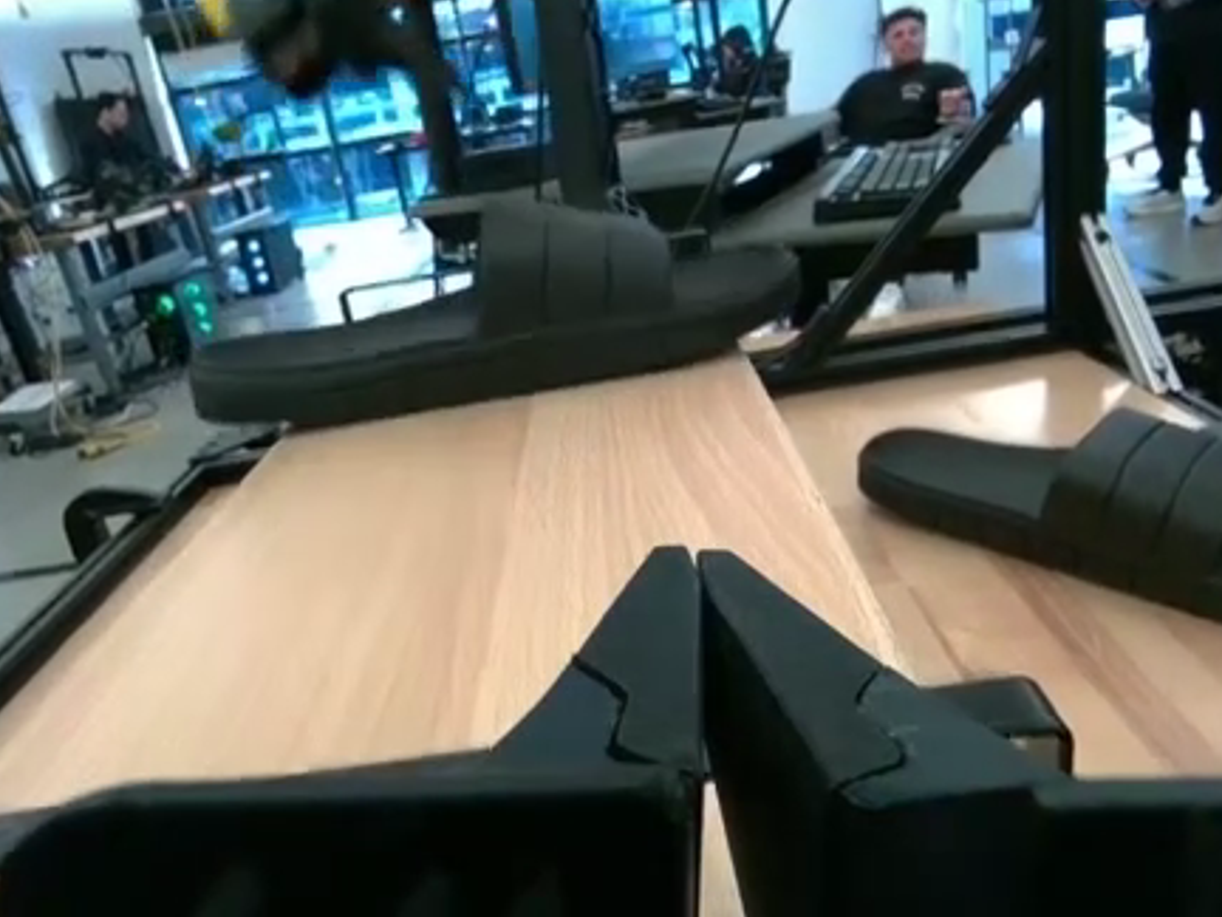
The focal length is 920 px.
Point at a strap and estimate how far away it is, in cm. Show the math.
Pixel: (575, 264)
Edge pixels: (476, 271), (667, 249)
Span in the image = sqrt((667 - 476)^2 + (271 - 249)^2) = 192 px
Actual span ≈ 8.2 cm
Depth = focal length * actual span / span in the image = 920 * 8.2 / 192 = 39.3 cm
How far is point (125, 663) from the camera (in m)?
0.239
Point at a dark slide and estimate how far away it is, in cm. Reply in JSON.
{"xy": [1147, 510], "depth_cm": 41.4}
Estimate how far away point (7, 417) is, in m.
3.769
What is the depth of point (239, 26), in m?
0.374
